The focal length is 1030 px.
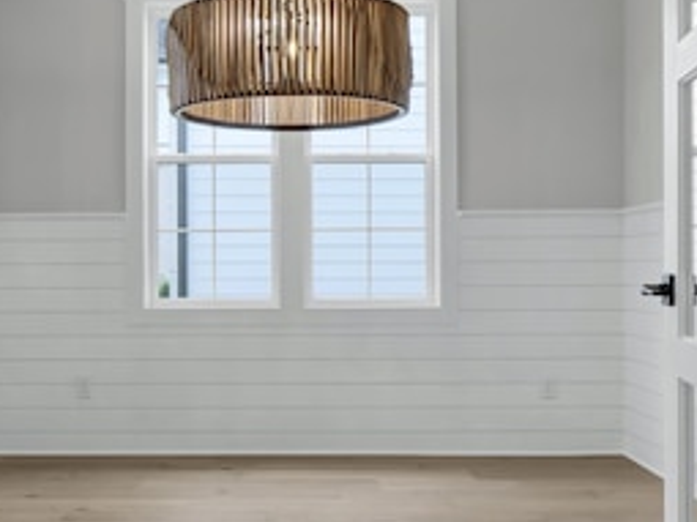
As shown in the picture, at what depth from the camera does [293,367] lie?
16.8 feet

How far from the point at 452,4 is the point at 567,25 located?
1.91 feet

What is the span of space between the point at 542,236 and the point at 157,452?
218 centimetres

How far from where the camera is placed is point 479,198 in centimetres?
519

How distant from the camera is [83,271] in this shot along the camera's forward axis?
5.10m

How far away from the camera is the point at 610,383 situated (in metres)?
5.19

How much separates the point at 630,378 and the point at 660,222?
3.02 feet

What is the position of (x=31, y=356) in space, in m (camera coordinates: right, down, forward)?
(-1.58, 0.47, 5.08)

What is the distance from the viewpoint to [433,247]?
17.1 ft

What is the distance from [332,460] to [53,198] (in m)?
1.89

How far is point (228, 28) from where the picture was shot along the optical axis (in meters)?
3.00

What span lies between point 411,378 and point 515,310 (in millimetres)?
615

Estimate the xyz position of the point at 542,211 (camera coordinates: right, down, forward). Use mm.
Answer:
(956, -249, 5182)

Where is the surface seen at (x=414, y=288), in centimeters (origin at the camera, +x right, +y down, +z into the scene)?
(32, 13, 523)

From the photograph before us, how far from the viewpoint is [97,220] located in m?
5.10

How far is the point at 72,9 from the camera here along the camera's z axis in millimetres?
5074

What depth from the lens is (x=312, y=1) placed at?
2.97 meters

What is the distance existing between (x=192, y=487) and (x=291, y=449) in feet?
2.86
